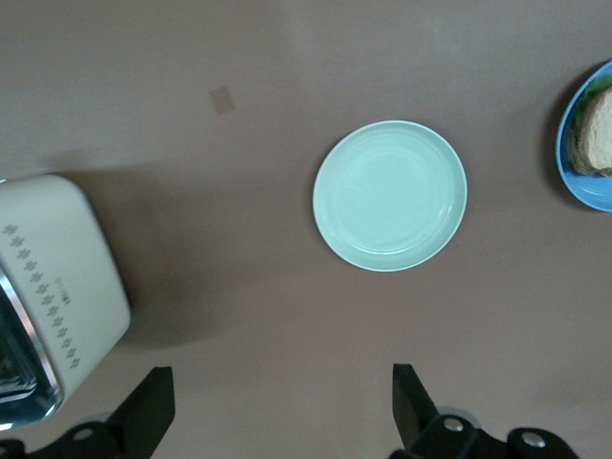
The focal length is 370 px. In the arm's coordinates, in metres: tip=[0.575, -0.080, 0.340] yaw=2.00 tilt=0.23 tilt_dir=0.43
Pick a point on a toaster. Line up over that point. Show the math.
Toaster: pixel (57, 287)
Where the gripper would land: (300, 196)
Gap right in the image ≈ -0.263 m
Gap up in the image ≈ -0.065 m
Image right, in the arm's axes = (cos(yaw), sin(yaw)) = (cos(2.00), sin(2.00)) = (-0.416, 0.909)
Image up, in the arm's axes = (-sin(yaw), cos(yaw)) = (-0.909, -0.416)
Move = gap right × image right + gap up × image up = -0.263 × (-0.416, 0.909) + (-0.065) × (-0.909, -0.416) = (0.168, -0.212) m
Goal = tip + move = (0.575, -0.080) + (0.168, -0.212) = (0.743, -0.292) m
Length of the move = √(0.168² + (-0.212)²) = 0.270 m
Lined up before moving (within 0.02 m)? 0.270 ≥ 0.02, so no
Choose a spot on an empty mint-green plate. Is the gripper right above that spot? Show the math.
Empty mint-green plate: pixel (390, 195)
Where the gripper would land: (300, 196)
Gap right in the image ≈ 0.121 m
Gap up in the image ≈ 0.001 m
Image right, in the arm's axes = (cos(yaw), sin(yaw)) = (cos(2.00), sin(2.00)) = (-0.416, 0.909)
Image up, in the arm's axes = (-sin(yaw), cos(yaw)) = (-0.909, -0.416)
Move = gap right × image right + gap up × image up = 0.121 × (-0.416, 0.909) + 0.001 × (-0.909, -0.416) = (-0.051, 0.110) m
Goal = tip + move = (0.575, -0.080) + (-0.051, 0.110) = (0.524, 0.030) m
Length of the move = √((-0.051)² + 0.110²) = 0.121 m
Lined up (within 0.02 m)? 0.121 ≥ 0.02, so no
